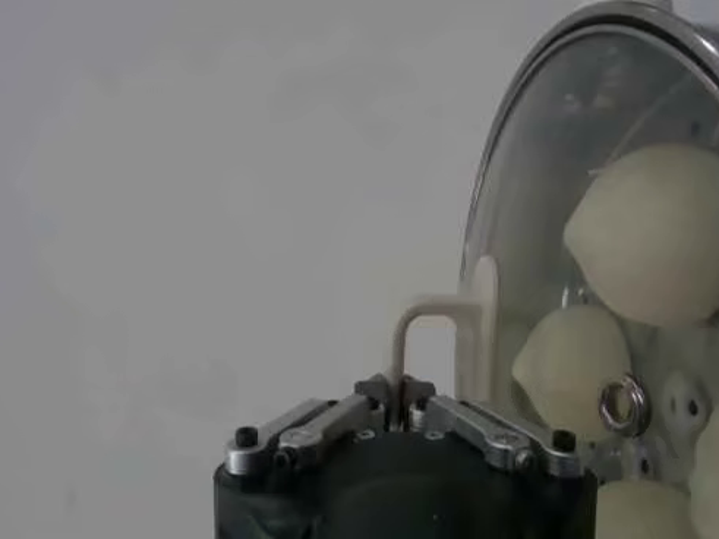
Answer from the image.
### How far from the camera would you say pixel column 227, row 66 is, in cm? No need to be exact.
55

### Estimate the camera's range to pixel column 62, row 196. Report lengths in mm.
556

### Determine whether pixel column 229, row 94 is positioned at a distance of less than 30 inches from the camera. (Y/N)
Y.

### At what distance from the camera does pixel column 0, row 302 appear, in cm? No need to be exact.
56

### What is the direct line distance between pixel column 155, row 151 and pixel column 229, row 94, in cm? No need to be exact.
11

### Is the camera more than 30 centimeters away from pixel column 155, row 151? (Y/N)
Y.

